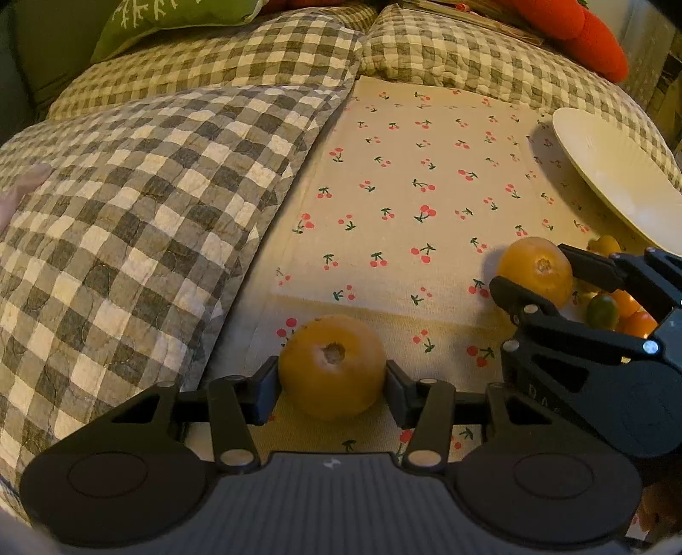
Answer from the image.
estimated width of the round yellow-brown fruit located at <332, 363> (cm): 4.6
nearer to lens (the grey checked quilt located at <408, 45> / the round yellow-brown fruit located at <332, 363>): round yellow-brown fruit
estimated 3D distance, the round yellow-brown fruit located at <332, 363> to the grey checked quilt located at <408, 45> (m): 0.358
